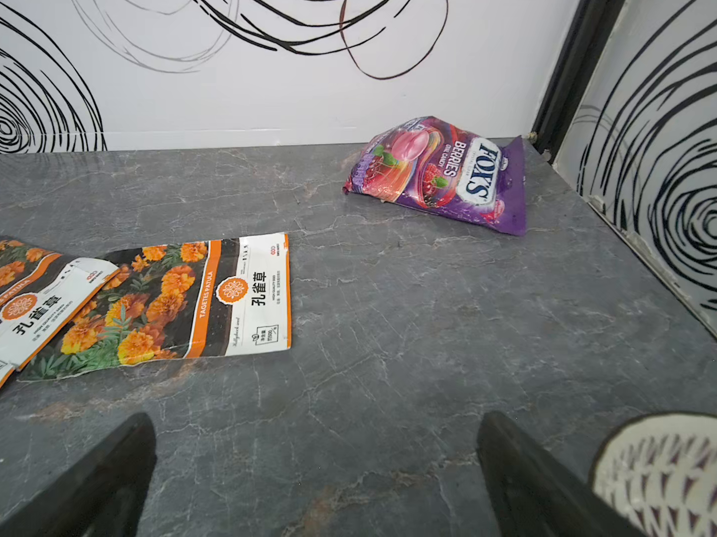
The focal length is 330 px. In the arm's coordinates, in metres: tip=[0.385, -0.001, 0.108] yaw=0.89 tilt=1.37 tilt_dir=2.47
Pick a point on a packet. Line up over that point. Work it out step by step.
Packet: at (433, 168)
Spot straight below the gripper: (332, 530)
Offset right in the image ≈ 0.106 m
Offset up in the image ≈ 0.254 m
Image right, in the arm's axes = (cos(yaw), sin(yaw)) = (cos(0.89), sin(0.89)) = (0.629, 0.777)
Image up, in the arm's axes = (-sin(yaw), cos(yaw)) = (-0.777, 0.629)
Move = offset right × image right + offset up × image up = 0.106 × (0.629, 0.777) + 0.254 × (-0.777, 0.629) = (-0.131, 0.242) m
Goal = tip + move = (0.385, -0.001) + (-0.131, 0.242) = (0.254, 0.241) m
Distance to move = √((-0.131)² + 0.242²) = 0.275 m
Lined up before the move (within 0.02 m)? 0.275 ≥ 0.02, so no
